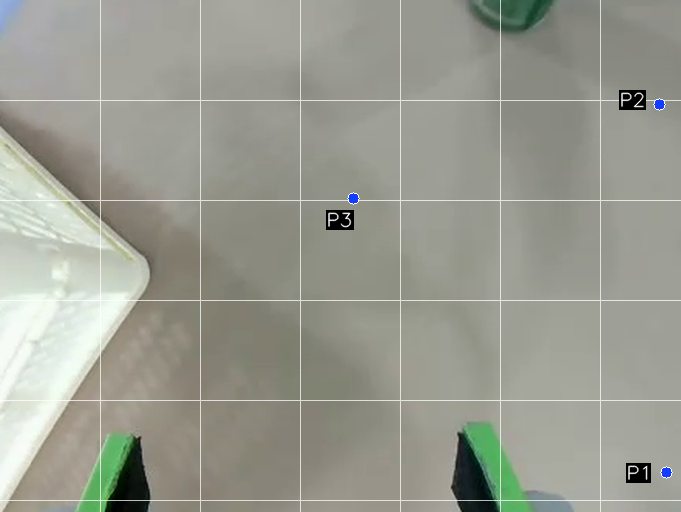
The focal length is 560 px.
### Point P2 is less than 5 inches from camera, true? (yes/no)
No.

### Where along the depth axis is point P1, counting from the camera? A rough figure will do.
11 inches.

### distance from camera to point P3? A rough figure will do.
12 inches.

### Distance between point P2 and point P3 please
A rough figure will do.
8 inches.

